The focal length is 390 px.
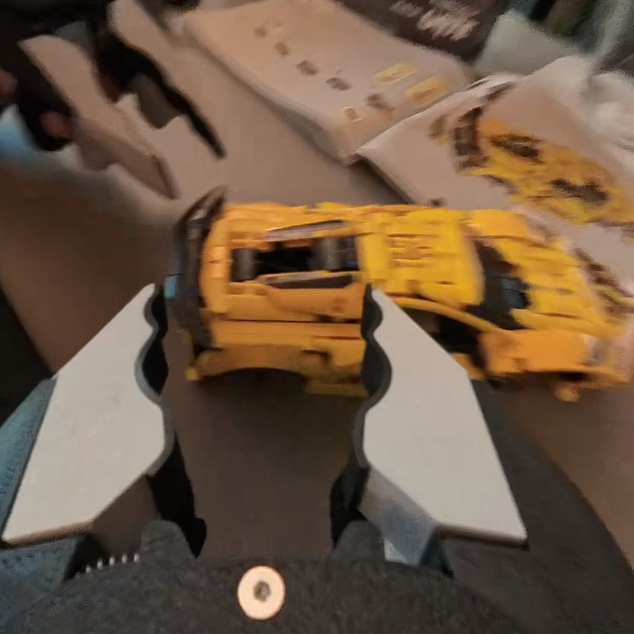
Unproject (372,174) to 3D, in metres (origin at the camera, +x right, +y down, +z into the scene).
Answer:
(0.047, -0.125, 0.351)

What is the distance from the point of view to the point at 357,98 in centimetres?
37.8

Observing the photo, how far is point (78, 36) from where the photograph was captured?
215mm

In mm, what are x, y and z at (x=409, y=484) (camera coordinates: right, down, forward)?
(16, 29, 69)

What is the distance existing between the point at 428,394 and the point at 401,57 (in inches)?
18.05

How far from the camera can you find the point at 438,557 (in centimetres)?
6.2

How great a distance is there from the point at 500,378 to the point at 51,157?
381 mm

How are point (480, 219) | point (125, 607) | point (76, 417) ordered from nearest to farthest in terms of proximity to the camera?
point (125, 607)
point (76, 417)
point (480, 219)

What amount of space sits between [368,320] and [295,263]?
113mm

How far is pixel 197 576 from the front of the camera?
1.91 inches

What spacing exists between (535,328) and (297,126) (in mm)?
269

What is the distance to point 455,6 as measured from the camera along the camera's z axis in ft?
1.455

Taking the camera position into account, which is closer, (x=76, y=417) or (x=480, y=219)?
(x=76, y=417)

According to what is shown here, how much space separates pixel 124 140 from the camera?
202 mm

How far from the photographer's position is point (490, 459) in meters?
0.075

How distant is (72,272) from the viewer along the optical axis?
24.9 centimetres

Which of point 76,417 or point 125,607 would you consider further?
point 76,417

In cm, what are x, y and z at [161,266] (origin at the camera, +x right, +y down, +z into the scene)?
(-11.2, -3.7, 26.5)

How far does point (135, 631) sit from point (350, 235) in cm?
20.2

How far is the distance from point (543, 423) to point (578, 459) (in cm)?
2.5

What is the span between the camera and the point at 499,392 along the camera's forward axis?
10.36 inches

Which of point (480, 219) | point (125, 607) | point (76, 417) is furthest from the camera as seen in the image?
point (480, 219)
